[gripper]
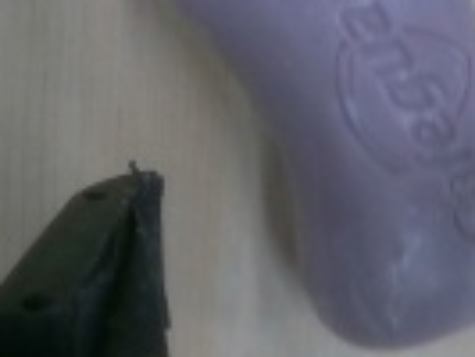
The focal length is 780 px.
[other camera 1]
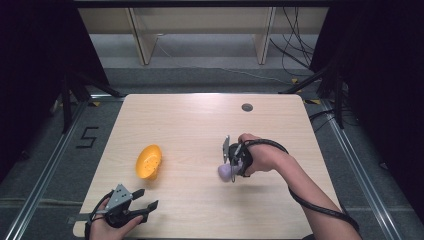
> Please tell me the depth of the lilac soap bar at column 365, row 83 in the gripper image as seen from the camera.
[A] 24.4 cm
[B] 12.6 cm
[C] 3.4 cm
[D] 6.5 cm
B
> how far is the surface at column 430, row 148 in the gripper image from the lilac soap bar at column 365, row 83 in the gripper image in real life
1.6 cm.
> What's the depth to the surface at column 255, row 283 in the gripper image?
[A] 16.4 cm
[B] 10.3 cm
A
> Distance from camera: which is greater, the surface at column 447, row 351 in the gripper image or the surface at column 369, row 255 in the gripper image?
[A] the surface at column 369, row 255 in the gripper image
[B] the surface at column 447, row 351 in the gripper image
B
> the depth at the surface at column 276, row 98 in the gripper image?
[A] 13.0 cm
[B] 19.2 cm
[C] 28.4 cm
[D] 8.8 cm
A
